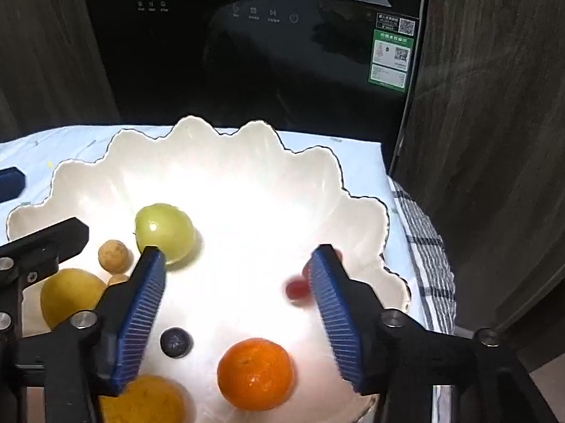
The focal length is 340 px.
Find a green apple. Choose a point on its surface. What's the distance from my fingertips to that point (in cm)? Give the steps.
Where the fingertips would meet: pixel (239, 256), depth ≈ 12.9 cm
Green apple: pixel (166, 232), depth ≈ 23.7 cm
Forward = object depth − fingertip depth = 23.7 − 12.9 = 10.8 cm
Right of the fingertips ≈ -5.1 cm
Down from the fingertips ≈ 1.3 cm
Distance = √(forward² + right² + down²) = √(10.8² + (-5.1)² + 1.3²) = 12.0 cm
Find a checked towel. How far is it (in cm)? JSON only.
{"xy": [427, 258], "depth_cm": 24.4}
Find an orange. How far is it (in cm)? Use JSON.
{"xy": [256, 373], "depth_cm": 16.0}
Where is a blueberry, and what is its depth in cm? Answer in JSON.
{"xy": [175, 342], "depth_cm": 20.2}
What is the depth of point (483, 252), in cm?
39.6
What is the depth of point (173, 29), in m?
0.496
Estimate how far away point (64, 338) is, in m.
0.067
